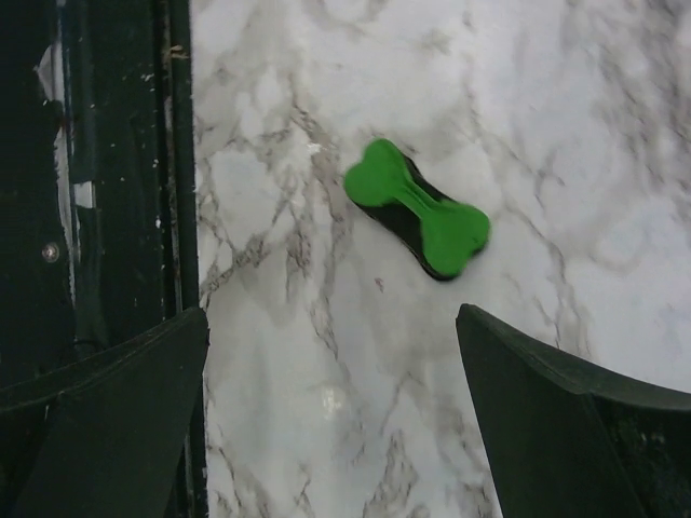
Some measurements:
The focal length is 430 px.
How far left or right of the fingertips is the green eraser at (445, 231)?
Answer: Lining my fingers up with the green eraser takes a sideways move of 2 inches right.
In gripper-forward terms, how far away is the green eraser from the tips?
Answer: Depth-wise, along the approach, the green eraser lies in front of the fingers by 2 inches.
